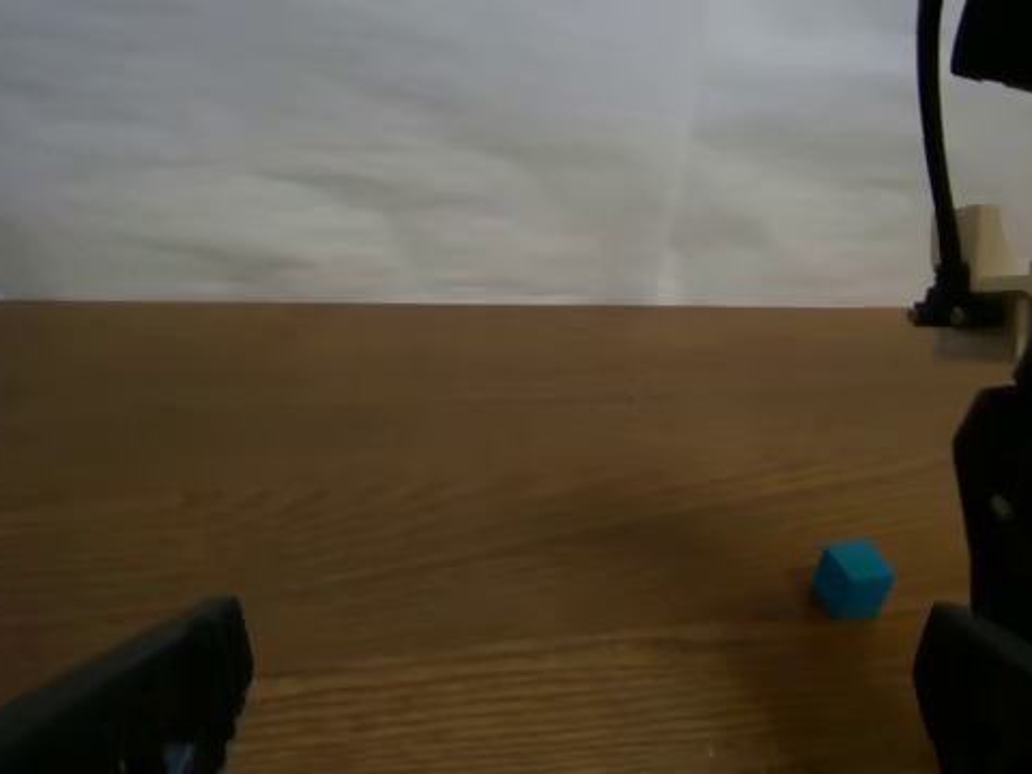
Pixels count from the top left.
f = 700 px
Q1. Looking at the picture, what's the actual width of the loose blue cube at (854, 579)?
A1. 3.8 centimeters.

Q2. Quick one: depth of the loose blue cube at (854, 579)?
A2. 33.8 centimeters.

